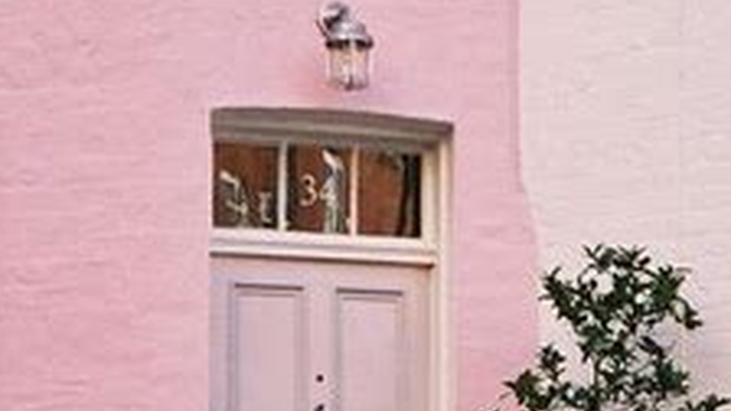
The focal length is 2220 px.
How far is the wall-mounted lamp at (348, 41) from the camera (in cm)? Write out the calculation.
Edges: (337, 0), (359, 90)
Actual size ~ 38.5 cm
Size in the image = sqrt((359 - 337)**2 + (90 - 0)**2) = 93 px
Depth = focal length * actual size / size in the image = 2220 * 38.5 / 93 = 919.0 cm
